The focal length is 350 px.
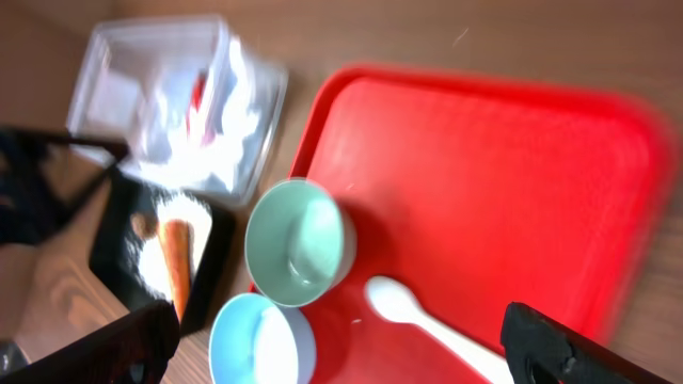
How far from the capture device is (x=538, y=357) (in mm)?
78

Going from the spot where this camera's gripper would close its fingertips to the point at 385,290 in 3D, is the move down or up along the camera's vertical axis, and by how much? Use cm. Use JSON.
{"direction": "down", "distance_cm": 5.5}

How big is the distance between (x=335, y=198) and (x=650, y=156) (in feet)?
0.832

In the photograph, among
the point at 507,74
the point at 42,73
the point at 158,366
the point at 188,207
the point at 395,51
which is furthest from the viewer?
the point at 42,73

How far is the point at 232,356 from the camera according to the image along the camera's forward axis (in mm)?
373

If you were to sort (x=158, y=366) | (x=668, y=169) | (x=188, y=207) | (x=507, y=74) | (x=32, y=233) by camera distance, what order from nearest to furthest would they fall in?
(x=158, y=366) → (x=32, y=233) → (x=668, y=169) → (x=507, y=74) → (x=188, y=207)

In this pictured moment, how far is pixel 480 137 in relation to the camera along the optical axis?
0.972 ft

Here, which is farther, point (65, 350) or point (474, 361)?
point (474, 361)

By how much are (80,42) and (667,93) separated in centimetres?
95.1

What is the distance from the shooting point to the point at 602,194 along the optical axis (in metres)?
0.246

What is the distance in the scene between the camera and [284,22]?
454mm

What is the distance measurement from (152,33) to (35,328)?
0.655 metres

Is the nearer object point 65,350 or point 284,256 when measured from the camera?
point 65,350

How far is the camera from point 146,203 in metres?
0.552

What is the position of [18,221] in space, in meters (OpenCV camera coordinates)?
(-0.184, 0.017, 0.197)

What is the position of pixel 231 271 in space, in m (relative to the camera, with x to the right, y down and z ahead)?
(-0.133, 0.100, 0.431)

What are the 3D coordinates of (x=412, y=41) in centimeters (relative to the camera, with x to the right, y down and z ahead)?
(7.5, -15.2, 35.0)

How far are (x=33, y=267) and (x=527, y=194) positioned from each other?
0.941 m

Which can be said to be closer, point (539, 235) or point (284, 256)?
point (539, 235)

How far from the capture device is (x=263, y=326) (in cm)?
38.1

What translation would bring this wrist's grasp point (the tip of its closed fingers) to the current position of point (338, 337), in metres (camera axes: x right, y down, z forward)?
(0.001, 0.108, 0.242)

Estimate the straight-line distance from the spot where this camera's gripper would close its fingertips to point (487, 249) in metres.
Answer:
0.222

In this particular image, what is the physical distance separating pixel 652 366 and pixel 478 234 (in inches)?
5.19

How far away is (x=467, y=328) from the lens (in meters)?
0.278

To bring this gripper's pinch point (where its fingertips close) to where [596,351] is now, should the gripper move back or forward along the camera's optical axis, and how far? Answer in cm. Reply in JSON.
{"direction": "back", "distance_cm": 2.9}

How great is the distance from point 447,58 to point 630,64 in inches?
5.43

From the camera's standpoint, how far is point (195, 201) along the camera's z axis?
47.9 centimetres
